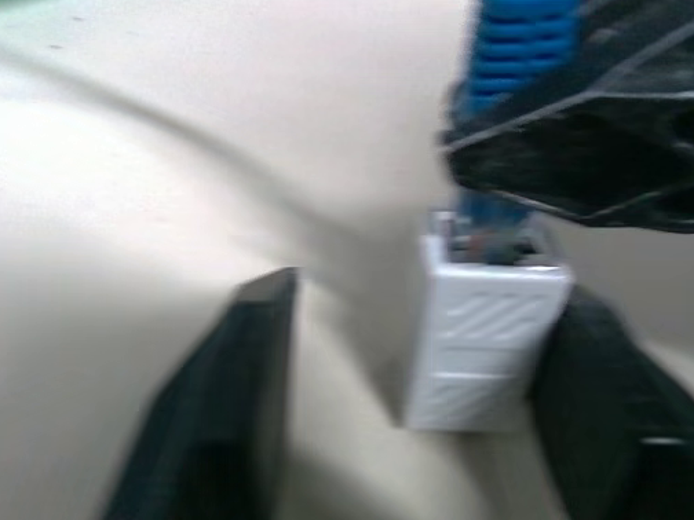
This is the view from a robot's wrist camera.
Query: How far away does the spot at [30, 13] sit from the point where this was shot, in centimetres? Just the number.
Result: 18.2
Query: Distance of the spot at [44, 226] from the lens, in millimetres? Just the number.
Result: 117
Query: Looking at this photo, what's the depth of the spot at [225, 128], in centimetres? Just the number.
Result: 14.7
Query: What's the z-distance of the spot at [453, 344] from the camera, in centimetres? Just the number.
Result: 8.4
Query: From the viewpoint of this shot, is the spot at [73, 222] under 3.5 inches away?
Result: no
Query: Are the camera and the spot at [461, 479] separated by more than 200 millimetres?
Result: no
